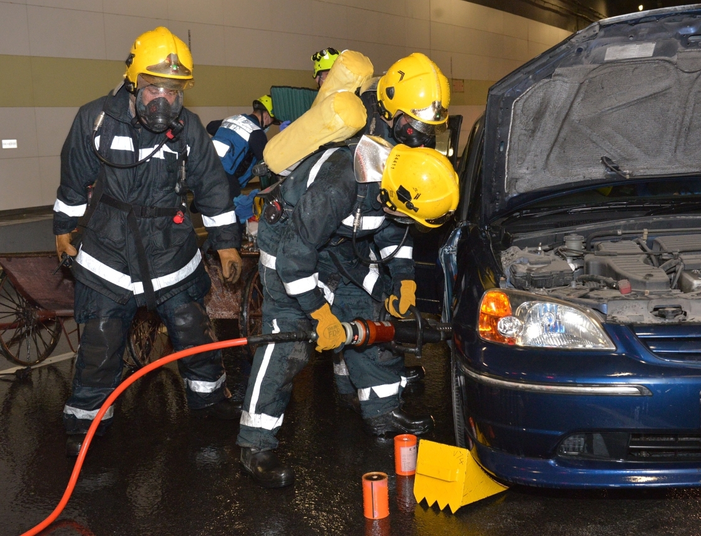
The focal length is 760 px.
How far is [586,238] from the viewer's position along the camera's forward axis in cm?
377

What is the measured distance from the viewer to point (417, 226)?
148 inches

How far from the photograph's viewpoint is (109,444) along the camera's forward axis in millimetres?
4172

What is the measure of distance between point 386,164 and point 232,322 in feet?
12.6

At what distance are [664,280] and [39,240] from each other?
339 inches

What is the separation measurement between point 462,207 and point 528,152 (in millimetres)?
530

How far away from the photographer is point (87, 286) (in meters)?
4.06

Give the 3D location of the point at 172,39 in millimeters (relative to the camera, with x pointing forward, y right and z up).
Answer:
(3939, -925, 1189)

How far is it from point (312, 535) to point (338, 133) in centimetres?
184

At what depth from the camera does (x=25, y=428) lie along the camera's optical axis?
4418 mm

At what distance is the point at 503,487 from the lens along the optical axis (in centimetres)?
345

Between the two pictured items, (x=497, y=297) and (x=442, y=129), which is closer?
(x=497, y=297)

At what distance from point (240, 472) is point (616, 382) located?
193 centimetres

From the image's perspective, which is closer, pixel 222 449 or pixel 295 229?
pixel 295 229

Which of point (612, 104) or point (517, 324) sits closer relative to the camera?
point (517, 324)

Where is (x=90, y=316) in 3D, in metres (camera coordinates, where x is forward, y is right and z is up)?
(4.08, -1.40, -0.26)

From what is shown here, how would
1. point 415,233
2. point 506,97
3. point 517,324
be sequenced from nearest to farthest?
point 517,324
point 506,97
point 415,233

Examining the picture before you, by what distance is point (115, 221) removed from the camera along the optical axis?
4031 mm

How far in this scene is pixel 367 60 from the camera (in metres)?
4.86

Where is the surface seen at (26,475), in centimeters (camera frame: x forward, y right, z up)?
(380, -162, -104)

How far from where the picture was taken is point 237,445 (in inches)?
161

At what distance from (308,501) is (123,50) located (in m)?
10.0

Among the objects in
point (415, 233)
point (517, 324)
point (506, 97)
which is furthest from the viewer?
point (415, 233)
